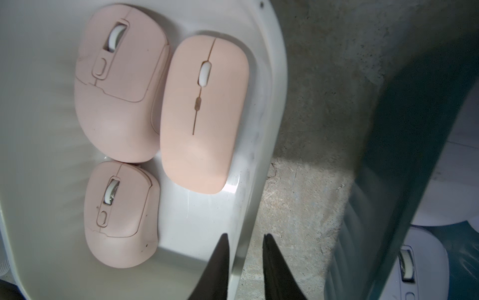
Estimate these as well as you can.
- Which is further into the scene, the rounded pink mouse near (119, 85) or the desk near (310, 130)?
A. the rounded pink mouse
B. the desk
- B.
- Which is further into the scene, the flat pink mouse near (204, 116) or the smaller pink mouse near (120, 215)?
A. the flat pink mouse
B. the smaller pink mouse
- B.
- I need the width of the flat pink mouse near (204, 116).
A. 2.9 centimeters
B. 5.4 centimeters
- B.
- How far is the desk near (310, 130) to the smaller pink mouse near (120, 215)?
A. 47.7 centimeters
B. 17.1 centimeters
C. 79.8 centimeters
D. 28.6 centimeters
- B.
